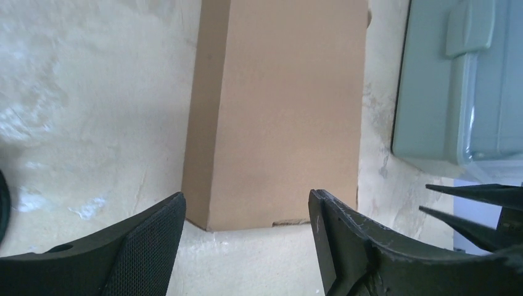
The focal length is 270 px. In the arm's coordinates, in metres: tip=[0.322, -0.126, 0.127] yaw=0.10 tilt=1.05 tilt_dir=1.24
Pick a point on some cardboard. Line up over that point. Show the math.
Cardboard: at (273, 148)
Where the gripper would land: (207, 187)
Offset right in the image ~ 0.057 m
Offset up in the image ~ 0.030 m
Image right, in the arm's axes = (cos(yaw), sin(yaw)) = (cos(0.10), sin(0.10)) = (0.995, 0.100)
Image up, in the arm's axes = (-sin(yaw), cos(yaw)) = (-0.100, 0.995)
Move = offset right * image right + offset up * image up = 0.057 * (0.995, 0.100) + 0.030 * (-0.100, 0.995) = (0.054, 0.036) m
New position = tip + move = (0.322, -0.126) + (0.054, 0.036) = (0.376, -0.090) m
Distance to move = sqrt(0.054**2 + 0.036**2) = 0.065 m
Lined up to begin with (within 0.02 m)? 0.065 >= 0.02, so no
